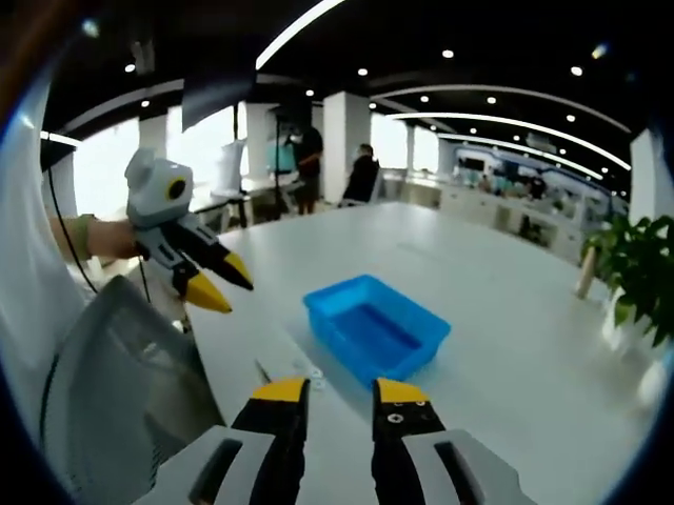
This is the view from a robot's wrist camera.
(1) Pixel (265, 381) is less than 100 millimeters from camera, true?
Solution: No
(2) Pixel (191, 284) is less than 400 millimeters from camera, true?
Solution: Yes
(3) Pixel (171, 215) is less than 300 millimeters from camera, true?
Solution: Yes
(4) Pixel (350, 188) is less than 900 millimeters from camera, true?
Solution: No
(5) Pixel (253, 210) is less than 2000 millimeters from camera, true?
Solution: No
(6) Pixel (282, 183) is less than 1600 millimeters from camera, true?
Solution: No
